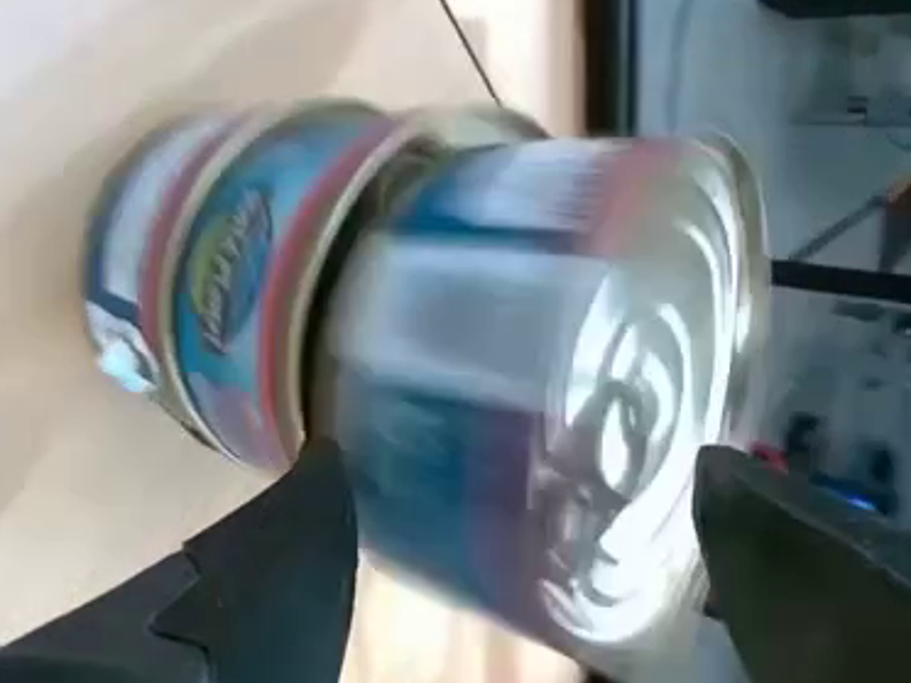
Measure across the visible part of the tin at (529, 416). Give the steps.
Actual span ≈ 7.3 cm
Opposite edges: (496, 612), (578, 140)
Span in the image = √((578 − 496)² + (612 − 140)²) = 479 px
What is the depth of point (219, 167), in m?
0.151
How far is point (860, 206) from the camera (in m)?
3.505
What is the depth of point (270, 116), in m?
0.158
